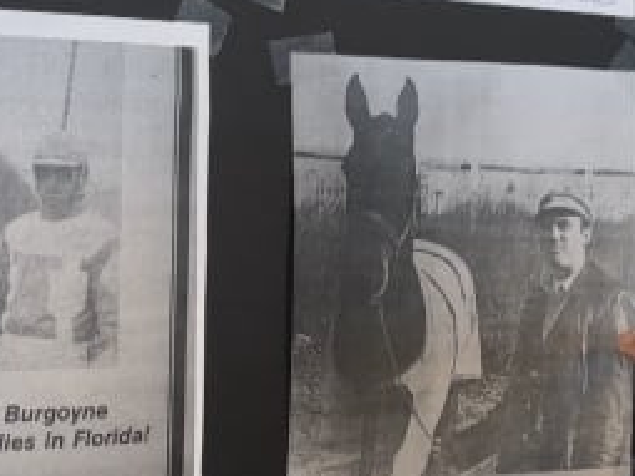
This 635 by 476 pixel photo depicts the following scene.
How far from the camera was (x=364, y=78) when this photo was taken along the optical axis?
55 cm

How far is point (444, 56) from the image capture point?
0.57 m

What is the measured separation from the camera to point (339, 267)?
0.55 meters

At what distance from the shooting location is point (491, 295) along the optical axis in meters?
0.58

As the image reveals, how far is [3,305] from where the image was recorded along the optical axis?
1.67 feet

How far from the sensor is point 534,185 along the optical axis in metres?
0.58

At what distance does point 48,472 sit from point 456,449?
0.61 ft

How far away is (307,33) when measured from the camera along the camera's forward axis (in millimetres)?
544

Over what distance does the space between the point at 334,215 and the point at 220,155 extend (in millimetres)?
58

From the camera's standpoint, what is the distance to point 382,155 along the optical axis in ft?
1.83

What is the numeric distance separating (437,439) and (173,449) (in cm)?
12

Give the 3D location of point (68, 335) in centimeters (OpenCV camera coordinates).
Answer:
(-10, 4, 52)

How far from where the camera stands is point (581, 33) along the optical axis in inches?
23.2

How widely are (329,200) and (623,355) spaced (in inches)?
6.7

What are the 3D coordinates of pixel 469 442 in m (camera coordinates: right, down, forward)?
(0.07, 0.10, 0.58)

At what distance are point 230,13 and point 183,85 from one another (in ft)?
0.12

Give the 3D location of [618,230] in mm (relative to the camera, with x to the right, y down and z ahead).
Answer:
(147, -4, 598)

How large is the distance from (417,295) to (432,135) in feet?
0.24
